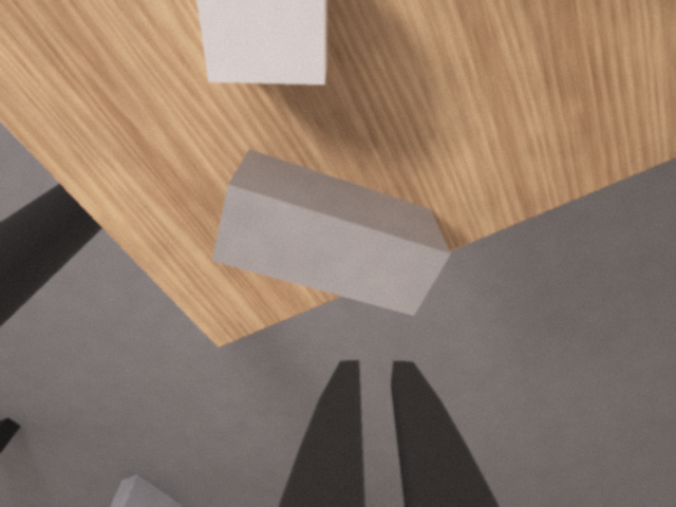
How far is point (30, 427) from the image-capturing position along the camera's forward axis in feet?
4.353

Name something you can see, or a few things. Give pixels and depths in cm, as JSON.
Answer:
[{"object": "block", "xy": [329, 235], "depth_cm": 16.3}]

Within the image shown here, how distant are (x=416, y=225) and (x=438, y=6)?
0.292 ft

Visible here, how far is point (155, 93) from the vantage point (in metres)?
0.174

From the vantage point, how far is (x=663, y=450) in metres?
1.420

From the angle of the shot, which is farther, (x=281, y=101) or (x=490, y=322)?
(x=490, y=322)

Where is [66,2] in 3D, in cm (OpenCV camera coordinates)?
(-10.8, -9.9, 15.6)

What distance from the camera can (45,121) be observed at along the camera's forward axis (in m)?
0.181

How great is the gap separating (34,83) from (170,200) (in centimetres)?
7.2

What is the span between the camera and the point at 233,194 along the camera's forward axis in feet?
0.504

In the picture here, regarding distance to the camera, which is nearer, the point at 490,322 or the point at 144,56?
the point at 144,56

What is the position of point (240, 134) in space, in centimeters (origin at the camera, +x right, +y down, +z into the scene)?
(-4.6, -5.6, 18.4)

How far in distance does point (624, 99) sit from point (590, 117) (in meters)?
0.015

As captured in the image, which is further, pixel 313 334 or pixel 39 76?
pixel 313 334

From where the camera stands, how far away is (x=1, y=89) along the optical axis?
173mm

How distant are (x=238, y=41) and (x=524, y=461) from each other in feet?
5.643

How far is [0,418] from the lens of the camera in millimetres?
1302

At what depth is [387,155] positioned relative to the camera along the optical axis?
190 mm
